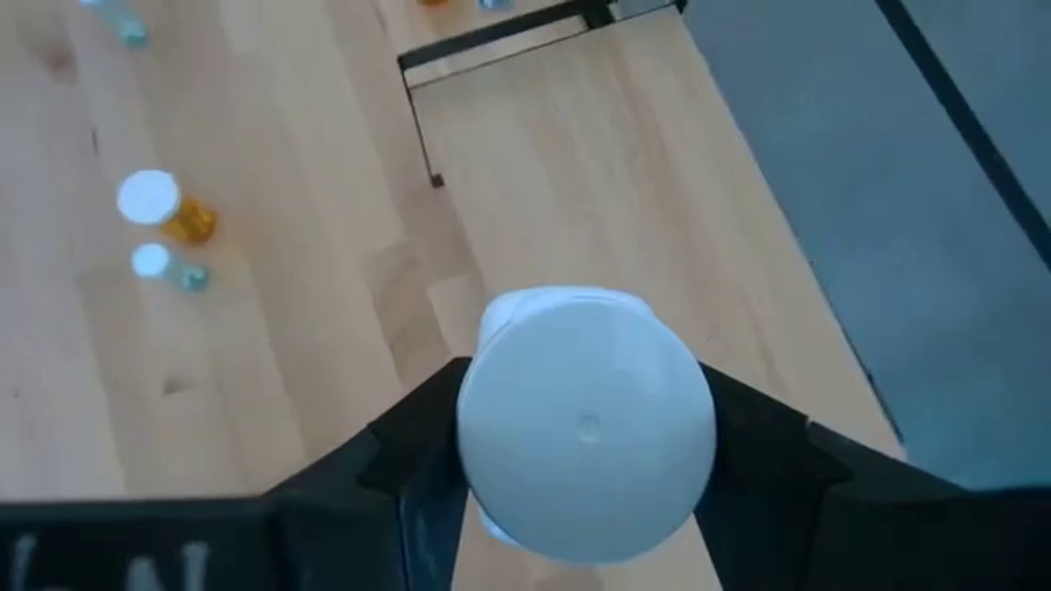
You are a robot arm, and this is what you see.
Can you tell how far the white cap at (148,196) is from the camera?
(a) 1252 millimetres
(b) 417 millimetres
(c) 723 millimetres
(b)
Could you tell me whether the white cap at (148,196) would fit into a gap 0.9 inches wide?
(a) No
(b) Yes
(a)
